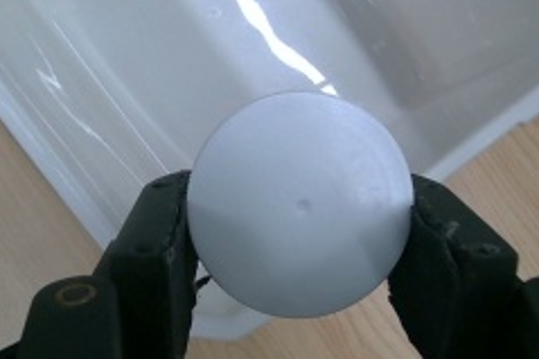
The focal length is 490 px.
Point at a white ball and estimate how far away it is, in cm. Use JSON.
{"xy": [301, 197], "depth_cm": 8.8}
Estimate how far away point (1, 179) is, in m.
0.271
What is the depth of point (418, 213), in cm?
8.8
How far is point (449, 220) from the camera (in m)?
0.083
